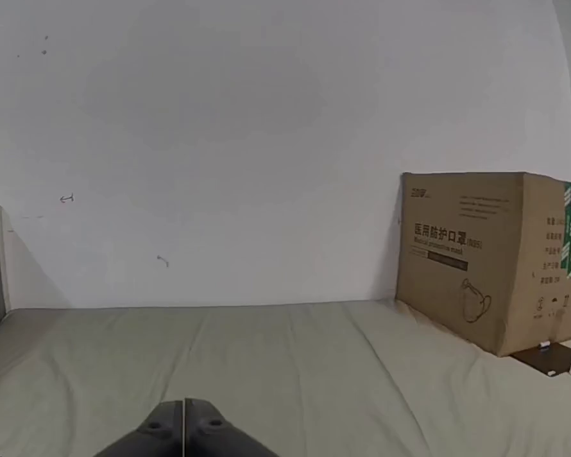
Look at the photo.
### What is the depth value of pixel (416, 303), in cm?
134.0 centimeters.

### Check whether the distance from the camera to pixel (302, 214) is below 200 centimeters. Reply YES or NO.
YES

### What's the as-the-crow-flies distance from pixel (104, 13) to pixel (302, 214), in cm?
About 101.7 centimeters apart.

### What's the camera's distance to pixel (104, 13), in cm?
About 104.3 centimeters from the camera.

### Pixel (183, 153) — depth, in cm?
Estimated at 117.8 centimeters.

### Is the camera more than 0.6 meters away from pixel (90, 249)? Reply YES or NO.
YES

